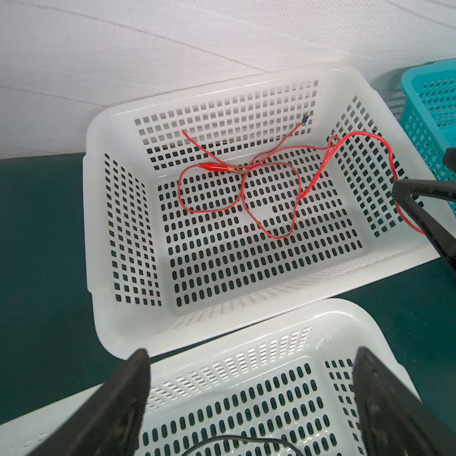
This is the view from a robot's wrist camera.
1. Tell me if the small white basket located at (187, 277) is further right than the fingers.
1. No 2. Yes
1. No
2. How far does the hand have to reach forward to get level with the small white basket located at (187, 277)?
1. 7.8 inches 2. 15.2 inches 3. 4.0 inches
1. 7.8 inches
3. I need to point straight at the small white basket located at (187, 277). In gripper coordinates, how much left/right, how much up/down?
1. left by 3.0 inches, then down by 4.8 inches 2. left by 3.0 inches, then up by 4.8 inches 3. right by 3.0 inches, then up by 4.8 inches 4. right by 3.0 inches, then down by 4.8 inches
1. left by 3.0 inches, then down by 4.8 inches
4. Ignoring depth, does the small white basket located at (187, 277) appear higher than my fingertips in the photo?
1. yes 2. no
1. yes
